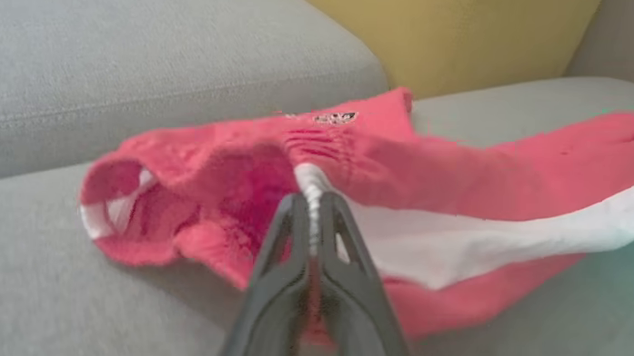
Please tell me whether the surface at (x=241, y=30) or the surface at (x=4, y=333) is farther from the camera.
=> The surface at (x=241, y=30).
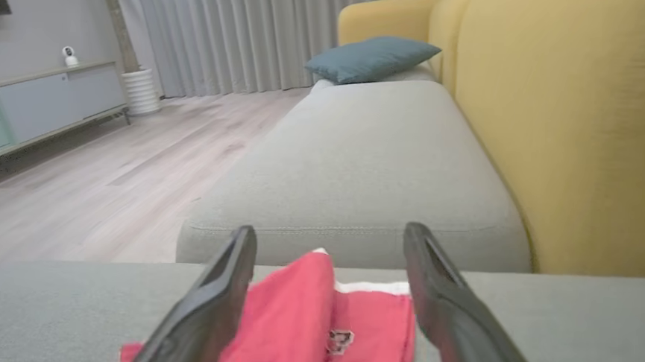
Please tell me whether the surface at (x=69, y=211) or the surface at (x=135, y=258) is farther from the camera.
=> The surface at (x=69, y=211).
